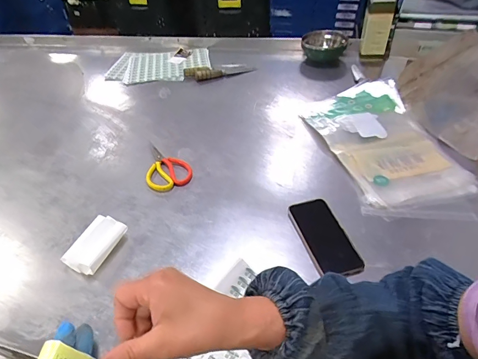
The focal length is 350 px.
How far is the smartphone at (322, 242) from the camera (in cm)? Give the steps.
Opposite edges: (300, 202), (346, 276)
True size parallel to the image plane: about 15.5 cm
Apparent size = sqrt((346 - 300)^2 + (276 - 202)^2) = 87 px
Depth = focal length * true size / apparent size = 350 * 15.5 / 87 = 62.4 cm
